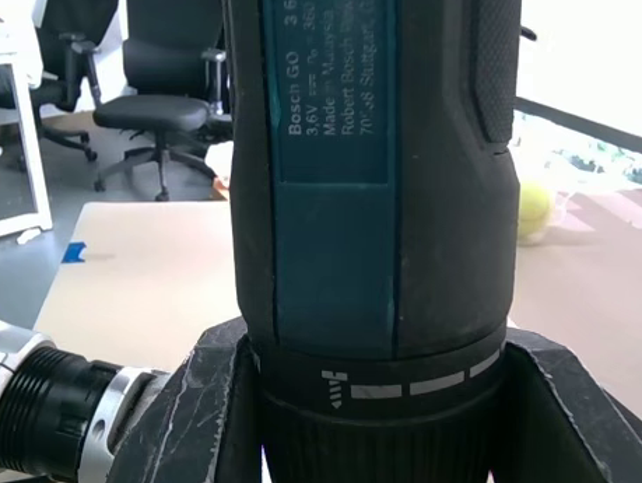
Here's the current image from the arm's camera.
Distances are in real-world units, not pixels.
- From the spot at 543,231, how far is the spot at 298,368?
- 60.8 cm
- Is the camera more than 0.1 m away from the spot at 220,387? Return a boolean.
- False
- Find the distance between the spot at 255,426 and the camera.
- 8.1 cm
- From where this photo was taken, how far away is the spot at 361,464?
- 7.3 cm
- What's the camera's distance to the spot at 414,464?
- 7.3 cm
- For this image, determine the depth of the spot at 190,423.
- 6.3 cm
